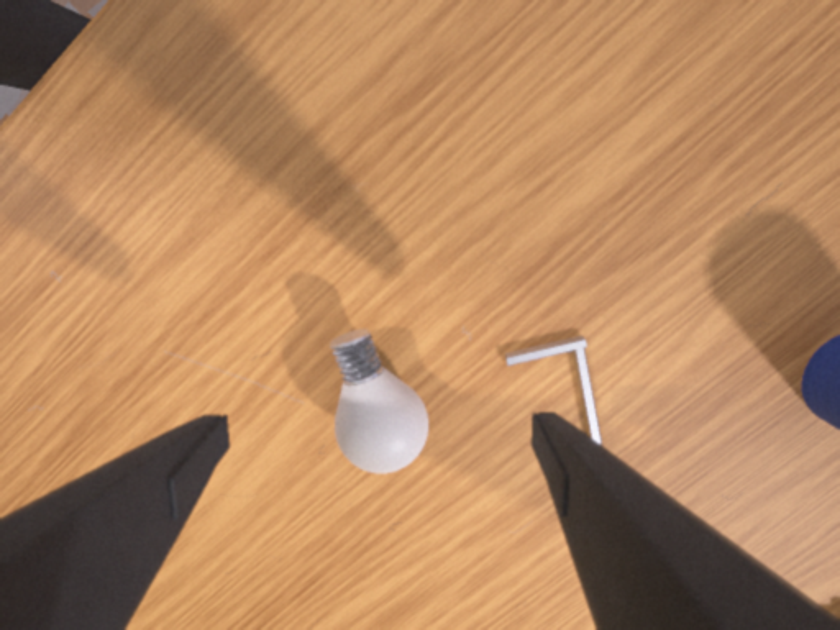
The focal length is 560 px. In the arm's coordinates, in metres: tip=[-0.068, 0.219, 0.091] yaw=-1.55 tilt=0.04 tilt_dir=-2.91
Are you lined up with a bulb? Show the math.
Bulb: at (374, 409)
Spot straight below the gripper: (384, 398)
Offset right in the image ≈ -0.002 m
Offset up in the image ≈ -0.002 m
Image right, in the arm's axes = (cos(yaw), sin(yaw)) = (cos(-1.55), sin(-1.55)) = (0.021, -1.000)
Image up, in the arm's axes = (-sin(yaw), cos(yaw)) = (1.000, 0.021)
Move = offset right × image right + offset up × image up = -0.002 × (0.021, -1.000) + (-0.002) × (1.000, 0.021) = (-0.002, 0.002) m
New position = tip + move = (-0.068, 0.219) + (-0.002, 0.002) = (-0.070, 0.221) m
Distance to move = √((-0.002)² + 0.002²) = 0.003 m
Lined up (within 0.02 m)? 0.003 < 0.02, so yes
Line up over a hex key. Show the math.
Hex key: at (579, 368)
Spot straight below the gripper: (384, 398)
Offset right in the image ≈ 0.057 m
Offset up in the image ≈ 0.002 m
Image right, in the arm's axes = (cos(yaw), sin(yaw)) = (cos(-1.55), sin(-1.55)) = (0.021, -1.000)
Image up, in the arm's axes = (-sin(yaw), cos(yaw)) = (1.000, 0.021)
Move = offset right × image right + offset up × image up = 0.057 × (0.021, -1.000) + 0.002 × (1.000, 0.021) = (0.003, -0.057) m
New position = tip + move = (-0.068, 0.219) + (0.003, -0.057) = (-0.065, 0.162) m
Distance to move = √(0.003² + (-0.057)²) = 0.057 m
Lined up before moving (within 0.02 m)? 0.057 ≥ 0.02, so no
